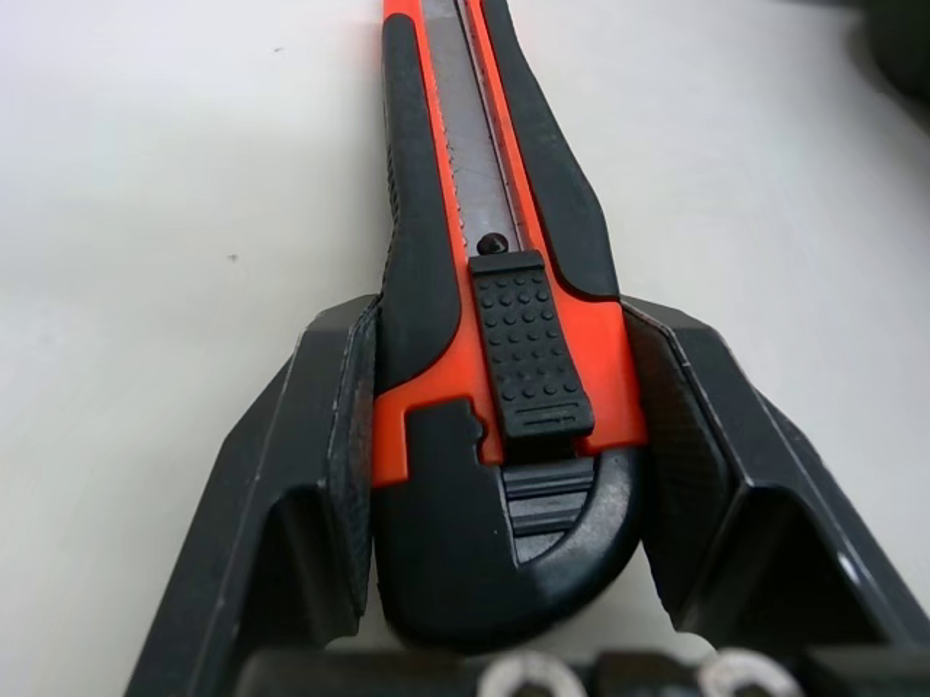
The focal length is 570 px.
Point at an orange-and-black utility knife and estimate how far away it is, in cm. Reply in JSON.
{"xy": [509, 442], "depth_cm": 7.1}
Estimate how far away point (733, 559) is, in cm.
6.1
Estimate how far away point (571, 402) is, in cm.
7.3
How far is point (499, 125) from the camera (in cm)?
10.3
